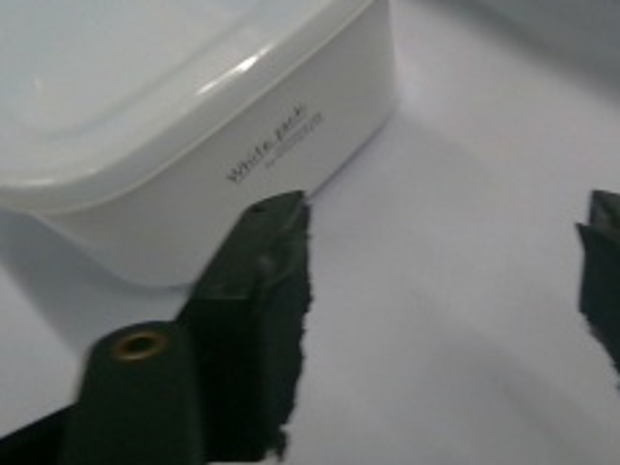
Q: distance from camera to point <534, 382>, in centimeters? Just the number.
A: 14.4
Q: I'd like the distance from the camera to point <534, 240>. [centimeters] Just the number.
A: 16.0
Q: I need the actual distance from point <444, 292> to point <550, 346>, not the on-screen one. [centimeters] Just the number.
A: 3.1
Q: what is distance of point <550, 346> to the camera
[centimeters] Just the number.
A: 14.6
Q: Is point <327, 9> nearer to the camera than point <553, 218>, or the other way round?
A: point <327, 9>
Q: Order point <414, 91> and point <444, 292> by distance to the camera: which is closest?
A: point <444, 292>
